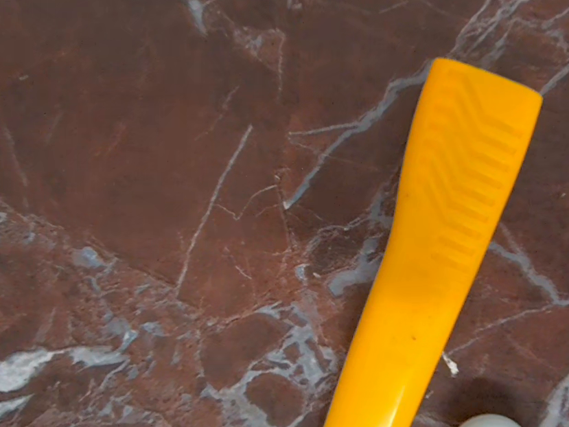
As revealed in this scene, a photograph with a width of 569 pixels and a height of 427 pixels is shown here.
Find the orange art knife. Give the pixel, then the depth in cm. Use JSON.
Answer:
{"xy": [426, 283], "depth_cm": 13.7}

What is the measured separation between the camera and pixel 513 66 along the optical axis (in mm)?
149

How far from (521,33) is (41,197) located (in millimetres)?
171

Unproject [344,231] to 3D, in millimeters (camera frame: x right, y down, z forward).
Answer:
(21, 6, 154)

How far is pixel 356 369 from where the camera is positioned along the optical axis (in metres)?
0.14

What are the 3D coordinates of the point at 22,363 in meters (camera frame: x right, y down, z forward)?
(-0.093, 0.051, 0.168)

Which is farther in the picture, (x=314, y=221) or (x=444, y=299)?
(x=314, y=221)

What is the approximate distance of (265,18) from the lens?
0.16 meters

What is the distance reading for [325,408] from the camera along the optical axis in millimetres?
152

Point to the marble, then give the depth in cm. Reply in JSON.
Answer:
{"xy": [18, 128], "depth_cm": 17.3}

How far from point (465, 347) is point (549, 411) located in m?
0.03

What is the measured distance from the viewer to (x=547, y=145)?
14.6cm

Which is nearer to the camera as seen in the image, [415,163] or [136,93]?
[415,163]

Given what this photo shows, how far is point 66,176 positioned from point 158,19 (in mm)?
60

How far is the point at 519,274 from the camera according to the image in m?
0.14

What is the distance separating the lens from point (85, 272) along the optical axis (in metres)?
0.17

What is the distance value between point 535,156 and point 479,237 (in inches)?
1.40

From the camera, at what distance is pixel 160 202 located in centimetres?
16.4

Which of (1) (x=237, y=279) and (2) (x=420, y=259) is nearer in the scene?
(2) (x=420, y=259)
